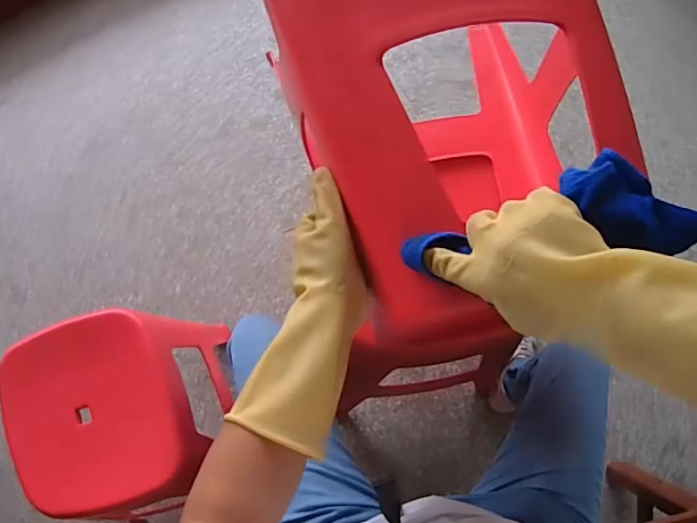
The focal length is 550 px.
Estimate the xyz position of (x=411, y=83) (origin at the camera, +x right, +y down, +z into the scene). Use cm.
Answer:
(16.5, -47.1, 139.9)

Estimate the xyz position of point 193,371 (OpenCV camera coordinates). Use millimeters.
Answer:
(-360, 255, 1221)

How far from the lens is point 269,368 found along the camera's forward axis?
40.9 cm

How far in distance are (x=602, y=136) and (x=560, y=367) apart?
0.405 metres

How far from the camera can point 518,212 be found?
0.360m

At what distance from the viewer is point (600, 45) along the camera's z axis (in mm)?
465

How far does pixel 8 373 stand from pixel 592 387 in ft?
2.839

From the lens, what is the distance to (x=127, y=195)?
1.316m

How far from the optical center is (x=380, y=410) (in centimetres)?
117.0

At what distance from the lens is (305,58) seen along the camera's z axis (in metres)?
0.466

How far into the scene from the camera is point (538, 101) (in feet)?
2.380

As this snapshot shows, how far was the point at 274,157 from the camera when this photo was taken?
1.388 m

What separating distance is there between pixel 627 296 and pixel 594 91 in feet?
0.746

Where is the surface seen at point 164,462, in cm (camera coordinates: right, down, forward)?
(-25.5, 27.9, 69.6)

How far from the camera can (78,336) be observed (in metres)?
0.714
